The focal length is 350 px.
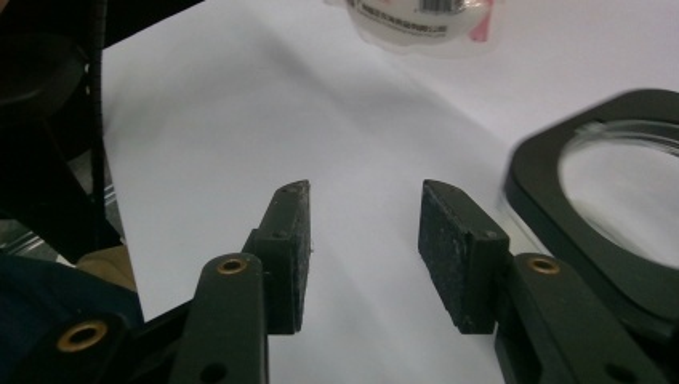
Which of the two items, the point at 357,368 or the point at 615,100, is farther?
the point at 357,368

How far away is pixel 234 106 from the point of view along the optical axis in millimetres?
308

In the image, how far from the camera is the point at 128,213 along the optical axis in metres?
0.27

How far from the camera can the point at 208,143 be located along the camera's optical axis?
11.38 inches

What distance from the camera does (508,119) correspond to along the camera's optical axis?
0.766 ft

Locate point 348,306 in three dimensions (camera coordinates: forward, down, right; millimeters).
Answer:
(188, 62, 6)

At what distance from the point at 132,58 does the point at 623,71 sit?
1.516 ft

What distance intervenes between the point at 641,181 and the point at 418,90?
150 millimetres

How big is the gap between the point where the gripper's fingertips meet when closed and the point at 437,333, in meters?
0.09

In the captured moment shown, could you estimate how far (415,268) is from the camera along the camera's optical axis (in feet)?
0.63

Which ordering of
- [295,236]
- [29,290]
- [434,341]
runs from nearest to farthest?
[295,236]
[434,341]
[29,290]

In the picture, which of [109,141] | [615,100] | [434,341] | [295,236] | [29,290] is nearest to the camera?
[295,236]

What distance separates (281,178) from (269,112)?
0.07 m

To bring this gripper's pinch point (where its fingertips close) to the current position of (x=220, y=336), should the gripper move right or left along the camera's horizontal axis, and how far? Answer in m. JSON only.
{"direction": "left", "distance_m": 0.027}

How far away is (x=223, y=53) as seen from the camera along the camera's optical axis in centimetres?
35.9

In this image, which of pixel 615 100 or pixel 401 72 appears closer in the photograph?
pixel 615 100

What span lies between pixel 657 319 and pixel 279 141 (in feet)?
0.77

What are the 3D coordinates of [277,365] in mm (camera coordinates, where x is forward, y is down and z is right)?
(179, 90, -31)

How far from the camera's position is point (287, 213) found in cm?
8.8

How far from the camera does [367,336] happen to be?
0.18 m

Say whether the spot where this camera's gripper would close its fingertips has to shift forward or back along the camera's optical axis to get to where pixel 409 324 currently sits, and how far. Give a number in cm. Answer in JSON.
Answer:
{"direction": "forward", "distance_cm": 6.4}

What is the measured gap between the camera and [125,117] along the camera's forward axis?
1.105 ft

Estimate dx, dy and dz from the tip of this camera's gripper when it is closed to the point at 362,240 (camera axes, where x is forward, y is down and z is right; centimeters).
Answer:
(9.6, 2.0, 0.6)

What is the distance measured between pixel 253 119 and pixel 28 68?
0.16 metres

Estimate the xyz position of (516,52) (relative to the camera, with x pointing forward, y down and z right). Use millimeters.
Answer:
(268, -109, 138)

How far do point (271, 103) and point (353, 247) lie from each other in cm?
15.7
